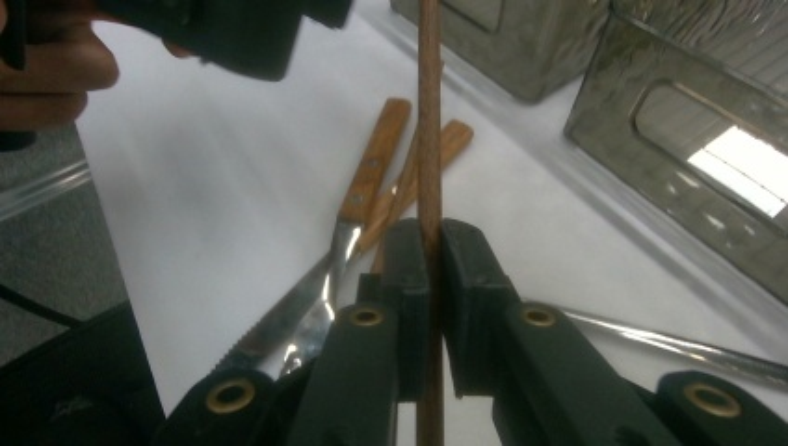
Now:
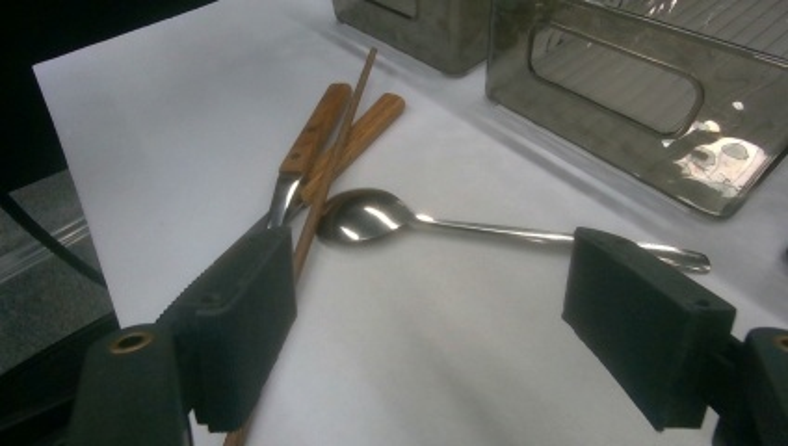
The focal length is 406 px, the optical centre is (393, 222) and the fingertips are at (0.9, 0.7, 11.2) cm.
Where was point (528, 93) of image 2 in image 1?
[620, 147]
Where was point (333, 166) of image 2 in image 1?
[397, 209]
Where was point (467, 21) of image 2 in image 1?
[555, 42]
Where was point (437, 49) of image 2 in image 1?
[513, 68]
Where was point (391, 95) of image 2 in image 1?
[458, 124]
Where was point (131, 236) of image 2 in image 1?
[164, 267]
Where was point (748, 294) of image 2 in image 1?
out of view
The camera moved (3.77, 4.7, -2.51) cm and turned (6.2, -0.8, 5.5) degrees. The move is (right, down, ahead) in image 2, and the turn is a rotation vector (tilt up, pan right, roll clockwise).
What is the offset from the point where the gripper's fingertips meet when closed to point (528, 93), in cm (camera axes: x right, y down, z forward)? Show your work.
Same point in image 1: (620, 147)
Lens distortion: small
With the camera's turn undone = (620, 147) rotated by (-6.2, 0.8, -5.5) degrees = (618, 170)
Parallax in x = 618 - 528 = 90 px
Pixels from centre = 618 - 393 = 225 px
Depth = (focal length · move right - pixels from centre · move ahead) / parallax = (406 · 3.77 - 225 · (-2.51)) / 90 = (1530.62 - (-564.75)) / 90 = 2095.37 / 90 = 23.3 cm
Right of the camera = (x - centre x) · depth / focal length = (528 - 393) · 23.3 / 406 = 7.7 cm
Down from the camera = (y - centre y) · depth / focal length = (93 - 222) · 23.3 / 406 = -7.4 cm
Offset = (right, down, depth) - fingertips = (7.7, -7.4, 23.3) - (0.9, 0.7, 11.2) = (6.8, -8.1, 12.1) cm
If I closed now, would that point be between the fingertips? no
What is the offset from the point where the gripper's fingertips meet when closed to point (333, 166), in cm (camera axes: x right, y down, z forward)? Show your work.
Same point in image 1: (397, 209)
Lens distortion: small
With the camera's turn undone = (397, 209) rotated by (-6.2, 0.8, -5.5) degrees = (404, 252)
Parallax in y = 252 - 166 = 86 px
Pixels from centre = 252 - 222 = 30 px
Depth = (focal length · move down - pixels from centre · move ahead) / parallax = (406 · 4.7 - 30 · (-2.51)) / 86 = (1908.2 - (-75.3)) / 86 = 1983.5 / 86 = 23.1 cm
Right of the camera = (x - centre x) · depth / focal length = (333 - 393) · 23.1 / 406 = -3.4 cm
Down from the camera = (y - centre y) · depth / focal length = (166 - 222) · 23.1 / 406 = -3.2 cm
Offset = (right, down, depth) - fingertips = (-3.4, -3.2, 23.1) - (0.9, 0.7, 11.2) = (-4.3, -3.9, 11.9) cm
If I closed now, would that point be between the fingertips? no
